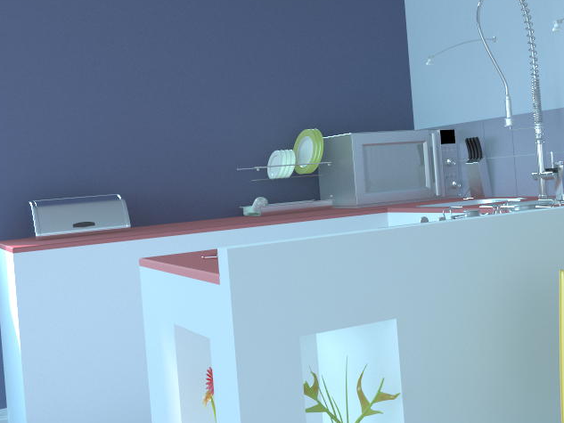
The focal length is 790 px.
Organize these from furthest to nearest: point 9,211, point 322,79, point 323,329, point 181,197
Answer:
1. point 322,79
2. point 181,197
3. point 9,211
4. point 323,329

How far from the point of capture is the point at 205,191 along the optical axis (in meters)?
3.73

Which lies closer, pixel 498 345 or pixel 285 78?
pixel 498 345

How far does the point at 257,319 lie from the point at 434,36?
114 inches

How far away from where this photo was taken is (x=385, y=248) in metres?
1.56

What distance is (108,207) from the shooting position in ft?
10.7

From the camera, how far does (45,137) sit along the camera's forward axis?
3.42 meters

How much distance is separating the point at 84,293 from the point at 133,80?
3.65ft

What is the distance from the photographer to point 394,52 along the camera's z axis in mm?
4173

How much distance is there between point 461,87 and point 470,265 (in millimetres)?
2355

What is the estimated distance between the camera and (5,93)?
336 centimetres

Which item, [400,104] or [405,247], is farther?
[400,104]

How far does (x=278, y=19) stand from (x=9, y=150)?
1.41 meters

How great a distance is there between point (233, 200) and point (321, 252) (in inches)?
91.1

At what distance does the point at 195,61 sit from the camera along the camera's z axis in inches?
146

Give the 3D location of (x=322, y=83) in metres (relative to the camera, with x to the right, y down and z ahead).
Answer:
(0.21, -0.65, 3.99)

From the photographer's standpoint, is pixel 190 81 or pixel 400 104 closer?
pixel 190 81

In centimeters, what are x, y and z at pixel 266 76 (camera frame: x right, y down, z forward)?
(-7, -66, 386)

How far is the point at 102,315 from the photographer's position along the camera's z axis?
293cm

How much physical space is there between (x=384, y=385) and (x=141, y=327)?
154 cm

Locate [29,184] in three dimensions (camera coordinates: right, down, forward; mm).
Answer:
(-1057, -114, 3399)

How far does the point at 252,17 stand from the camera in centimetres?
382

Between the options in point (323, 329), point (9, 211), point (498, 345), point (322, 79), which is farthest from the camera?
point (322, 79)
